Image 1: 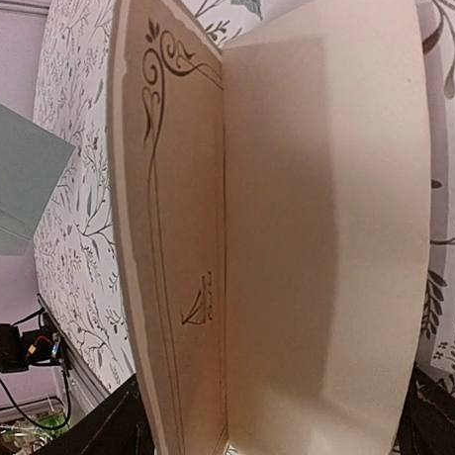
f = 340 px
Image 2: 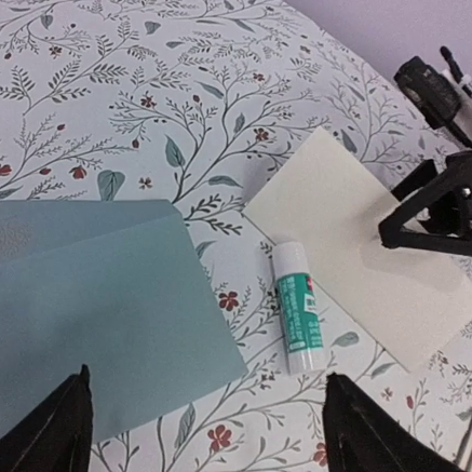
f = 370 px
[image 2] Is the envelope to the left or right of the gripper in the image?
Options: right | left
left
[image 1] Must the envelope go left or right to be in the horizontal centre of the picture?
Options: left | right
right
